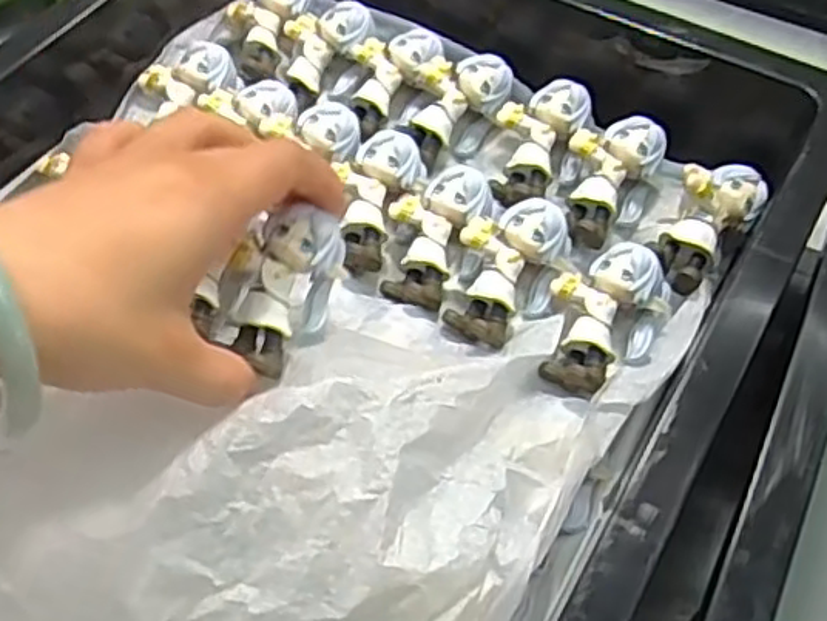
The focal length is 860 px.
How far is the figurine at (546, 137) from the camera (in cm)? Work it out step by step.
Endpoints: (574, 81), (504, 206)
Actual size ~ 6.3 cm
Size in pixels = sqrt((574 - 504)**2 + (206 - 81)**2) = 143 px
Distance = focal length * actual size / size in pixels = 860 * 6.3 / 143 = 37.9 cm
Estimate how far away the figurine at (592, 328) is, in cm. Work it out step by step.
Endpoints: (653, 251), (539, 375)
Actual size ~ 6.5 cm
Size in pixels = sqrt((653 - 539)**2 + (375 - 251)**2) = 168 px
Distance = focal length * actual size / size in pixels = 860 * 6.5 / 168 = 33.3 cm
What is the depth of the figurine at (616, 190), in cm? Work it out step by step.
Endpoints: (605, 129), (604, 244)
Actual size ~ 4.9 cm
Size in pixels = sqrt((605 - 604)**2 + (244 - 129)**2) = 115 px
Distance = focal length * actual size / size in pixels = 860 * 4.9 / 115 = 36.6 cm
